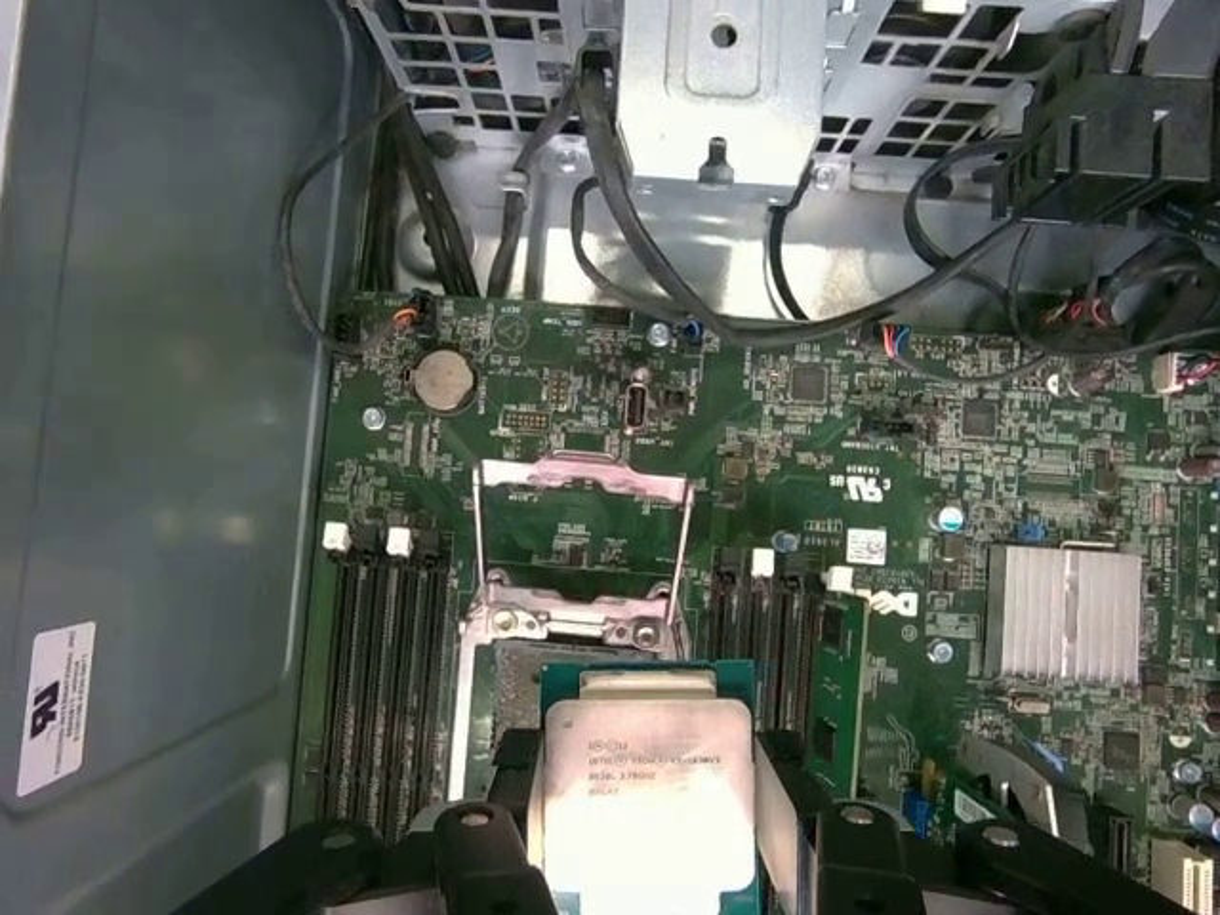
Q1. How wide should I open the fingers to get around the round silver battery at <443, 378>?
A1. 0.023 m.

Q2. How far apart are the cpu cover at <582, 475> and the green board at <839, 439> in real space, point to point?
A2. 0.087 m.

